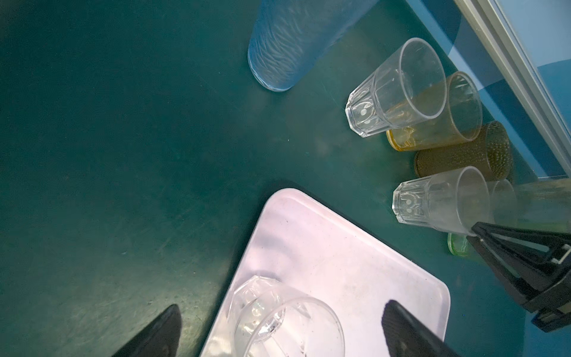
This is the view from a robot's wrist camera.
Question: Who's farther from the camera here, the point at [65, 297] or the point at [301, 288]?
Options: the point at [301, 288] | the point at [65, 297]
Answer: the point at [301, 288]

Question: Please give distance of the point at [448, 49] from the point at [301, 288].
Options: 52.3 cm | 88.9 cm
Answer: 52.3 cm

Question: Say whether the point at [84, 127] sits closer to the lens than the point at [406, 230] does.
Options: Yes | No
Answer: Yes

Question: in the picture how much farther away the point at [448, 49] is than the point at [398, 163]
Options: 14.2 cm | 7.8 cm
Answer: 7.8 cm

